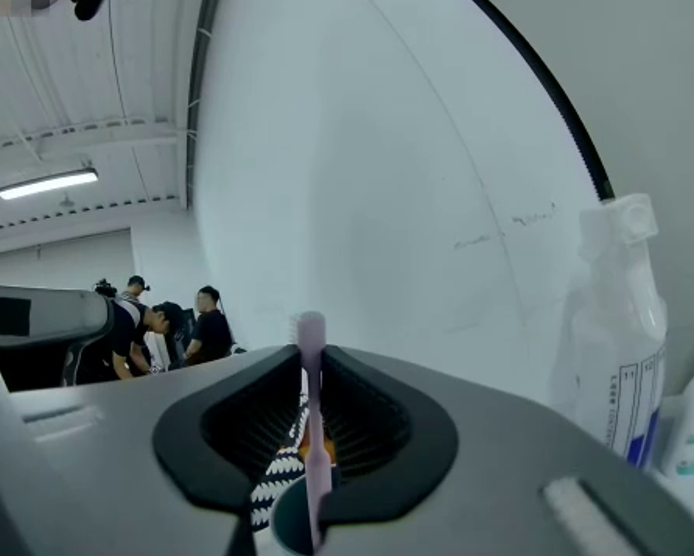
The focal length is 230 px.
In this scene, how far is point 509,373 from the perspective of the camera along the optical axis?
9.96 inches

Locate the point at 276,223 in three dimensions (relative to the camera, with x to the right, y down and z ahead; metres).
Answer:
(-0.211, -0.161, 0.668)

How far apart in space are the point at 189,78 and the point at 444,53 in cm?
204.3

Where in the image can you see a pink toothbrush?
(316, 446)

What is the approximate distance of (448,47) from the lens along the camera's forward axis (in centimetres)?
18.4

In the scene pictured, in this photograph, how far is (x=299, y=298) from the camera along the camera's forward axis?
0.654m

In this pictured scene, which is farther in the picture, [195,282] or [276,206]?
[195,282]

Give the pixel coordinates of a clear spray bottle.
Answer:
(618, 335)

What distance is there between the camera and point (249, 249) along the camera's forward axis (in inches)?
38.15

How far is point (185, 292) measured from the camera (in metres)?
3.472

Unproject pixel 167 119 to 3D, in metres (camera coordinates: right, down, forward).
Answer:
(-1.830, -1.585, 1.644)

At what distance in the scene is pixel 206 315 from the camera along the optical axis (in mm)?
2102

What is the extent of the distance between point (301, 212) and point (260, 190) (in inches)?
11.06

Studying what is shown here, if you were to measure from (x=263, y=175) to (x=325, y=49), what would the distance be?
1.429 feet

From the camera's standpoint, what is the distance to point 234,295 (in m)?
1.550

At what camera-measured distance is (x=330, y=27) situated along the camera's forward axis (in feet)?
0.925

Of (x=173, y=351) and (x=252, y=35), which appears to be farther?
(x=173, y=351)

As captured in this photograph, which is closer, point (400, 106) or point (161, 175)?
point (400, 106)

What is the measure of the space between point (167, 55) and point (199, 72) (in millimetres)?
309
